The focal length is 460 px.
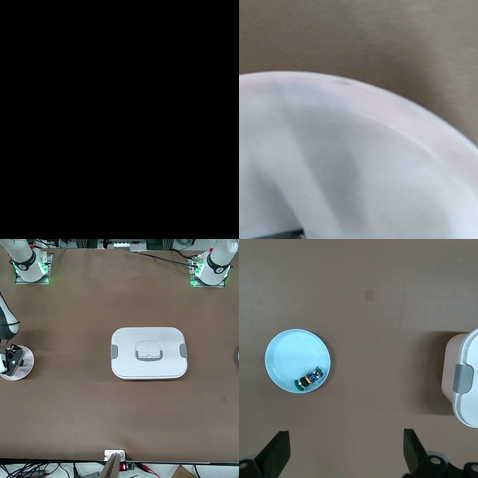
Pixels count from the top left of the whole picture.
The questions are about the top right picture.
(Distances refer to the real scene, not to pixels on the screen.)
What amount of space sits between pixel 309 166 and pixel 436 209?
48mm

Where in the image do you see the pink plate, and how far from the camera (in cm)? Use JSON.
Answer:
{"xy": [399, 186], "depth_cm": 16.5}

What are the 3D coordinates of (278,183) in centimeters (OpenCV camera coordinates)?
(-2.9, 2.4, 16.6)

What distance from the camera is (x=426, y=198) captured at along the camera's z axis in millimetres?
165

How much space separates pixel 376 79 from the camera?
16.8 cm

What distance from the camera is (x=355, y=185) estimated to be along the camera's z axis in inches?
6.52

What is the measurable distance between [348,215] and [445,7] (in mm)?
82

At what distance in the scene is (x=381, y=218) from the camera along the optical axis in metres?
0.167

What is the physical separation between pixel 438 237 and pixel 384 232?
0.019 metres

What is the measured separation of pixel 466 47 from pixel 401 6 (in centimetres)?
2.7

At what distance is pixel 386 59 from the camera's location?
16.7 cm

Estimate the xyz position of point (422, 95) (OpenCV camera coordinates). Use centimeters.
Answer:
(2.3, -0.9, 16.8)

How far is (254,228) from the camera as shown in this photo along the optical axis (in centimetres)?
16.9

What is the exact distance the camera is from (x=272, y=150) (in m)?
0.163

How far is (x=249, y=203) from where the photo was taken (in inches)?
6.58
